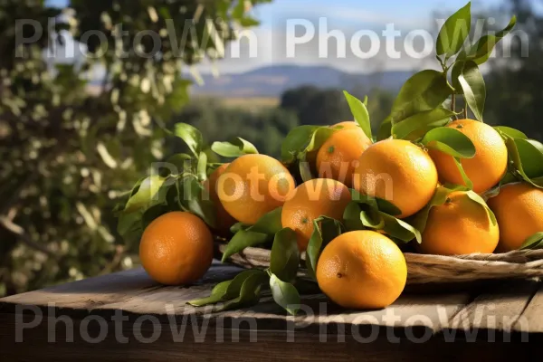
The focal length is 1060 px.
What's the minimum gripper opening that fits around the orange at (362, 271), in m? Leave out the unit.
0.074
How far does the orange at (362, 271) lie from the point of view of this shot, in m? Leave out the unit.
0.873
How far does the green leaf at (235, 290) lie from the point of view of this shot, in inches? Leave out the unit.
36.7
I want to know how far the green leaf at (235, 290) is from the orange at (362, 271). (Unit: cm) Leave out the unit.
12.4
